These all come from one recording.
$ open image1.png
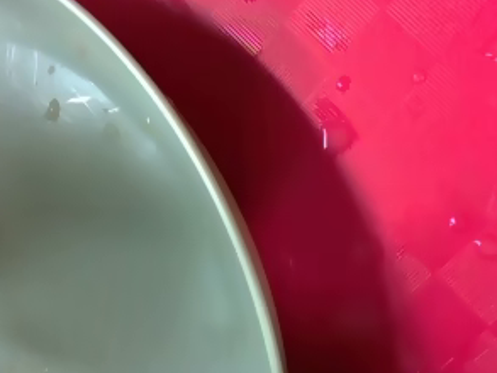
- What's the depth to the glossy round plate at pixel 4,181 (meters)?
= 0.124
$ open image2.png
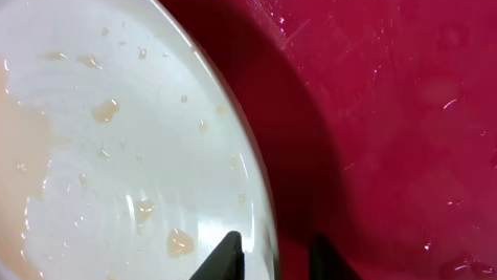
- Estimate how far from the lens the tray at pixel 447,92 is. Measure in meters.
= 0.078
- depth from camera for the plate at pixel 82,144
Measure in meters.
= 0.126
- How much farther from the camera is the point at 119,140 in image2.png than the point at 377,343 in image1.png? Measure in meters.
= 0.022
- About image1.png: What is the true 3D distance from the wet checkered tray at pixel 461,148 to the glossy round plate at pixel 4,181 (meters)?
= 0.095
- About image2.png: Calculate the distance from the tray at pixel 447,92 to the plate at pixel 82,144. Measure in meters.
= 0.118
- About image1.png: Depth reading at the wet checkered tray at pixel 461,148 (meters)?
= 0.089
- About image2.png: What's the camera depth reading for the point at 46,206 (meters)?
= 0.143
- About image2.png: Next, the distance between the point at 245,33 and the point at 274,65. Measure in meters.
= 0.013
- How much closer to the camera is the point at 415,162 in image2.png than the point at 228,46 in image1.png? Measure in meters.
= 0.021
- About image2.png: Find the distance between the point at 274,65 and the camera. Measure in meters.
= 0.095
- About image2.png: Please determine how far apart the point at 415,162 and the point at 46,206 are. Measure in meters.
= 0.138
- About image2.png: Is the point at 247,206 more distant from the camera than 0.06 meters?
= yes
